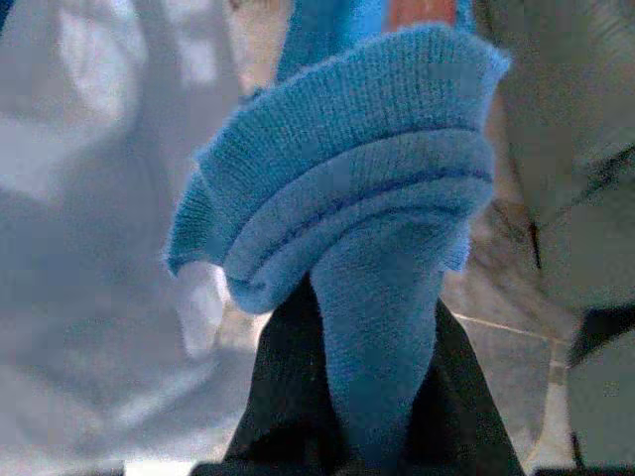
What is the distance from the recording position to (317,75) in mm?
58

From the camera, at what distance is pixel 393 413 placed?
0.186ft

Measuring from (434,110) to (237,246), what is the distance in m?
0.038

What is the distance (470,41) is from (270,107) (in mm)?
31

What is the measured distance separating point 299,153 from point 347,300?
0.024 metres

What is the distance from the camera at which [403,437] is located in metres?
0.058

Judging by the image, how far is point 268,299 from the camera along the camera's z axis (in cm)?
7.2

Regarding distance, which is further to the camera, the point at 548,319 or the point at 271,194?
the point at 548,319

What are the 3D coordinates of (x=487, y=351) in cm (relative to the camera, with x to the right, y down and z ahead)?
(32.5, 22.9, 76.7)

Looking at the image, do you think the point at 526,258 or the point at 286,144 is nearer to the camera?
the point at 286,144

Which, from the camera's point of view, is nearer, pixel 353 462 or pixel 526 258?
pixel 353 462

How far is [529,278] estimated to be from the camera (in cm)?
83.6

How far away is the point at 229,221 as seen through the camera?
7.0cm

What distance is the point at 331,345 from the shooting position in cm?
5.8

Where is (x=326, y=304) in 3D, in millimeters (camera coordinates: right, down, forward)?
(1, 11, 60)

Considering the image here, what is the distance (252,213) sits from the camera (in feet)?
0.220

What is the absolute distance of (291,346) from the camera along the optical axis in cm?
6.3

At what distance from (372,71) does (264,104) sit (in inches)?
0.66

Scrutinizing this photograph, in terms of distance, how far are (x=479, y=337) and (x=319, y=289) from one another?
805 mm

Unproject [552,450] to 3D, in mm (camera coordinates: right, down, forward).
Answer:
(410, 383, 700)
